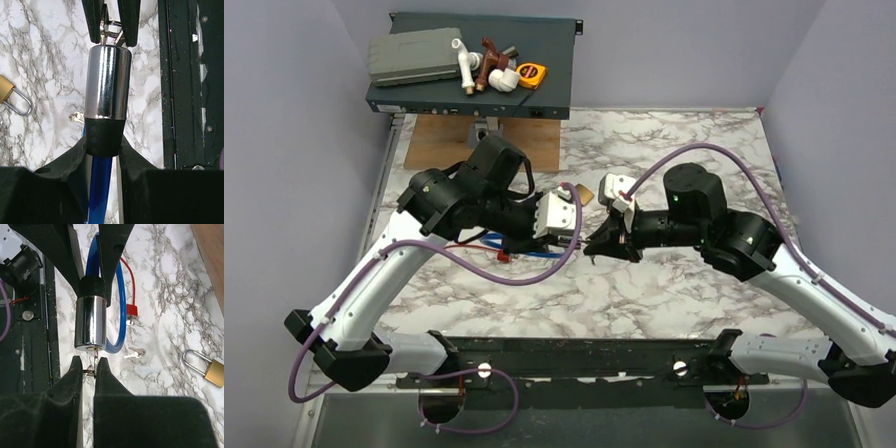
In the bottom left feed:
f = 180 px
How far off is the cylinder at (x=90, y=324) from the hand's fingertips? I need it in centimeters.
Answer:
Around 3.1 centimeters to the cylinder at (x=90, y=324).
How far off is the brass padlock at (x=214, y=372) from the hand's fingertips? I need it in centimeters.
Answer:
Around 41.7 centimeters to the brass padlock at (x=214, y=372).
